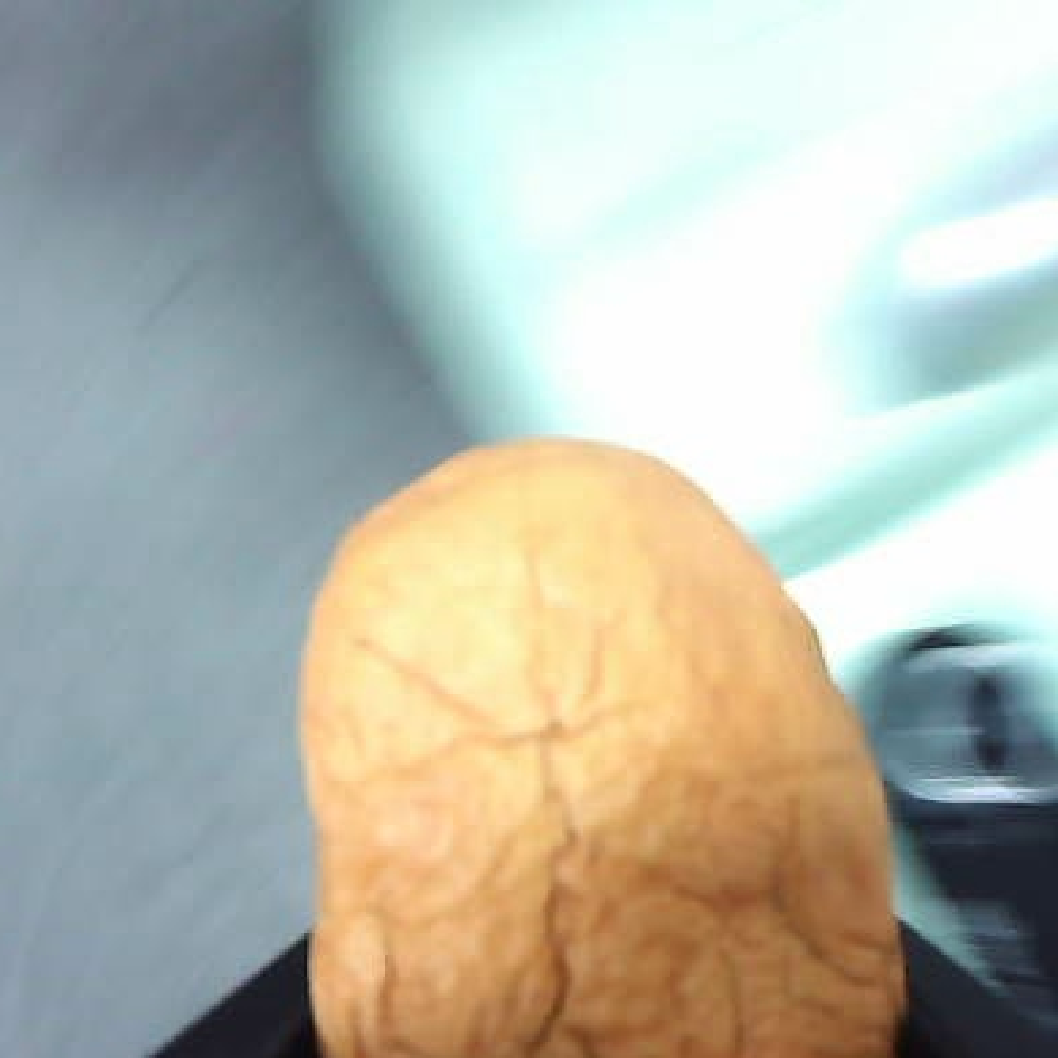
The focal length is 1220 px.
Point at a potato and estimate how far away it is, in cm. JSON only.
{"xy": [611, 964], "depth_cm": 8.3}
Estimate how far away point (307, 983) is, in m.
0.101
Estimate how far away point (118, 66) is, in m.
0.349
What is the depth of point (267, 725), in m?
0.306
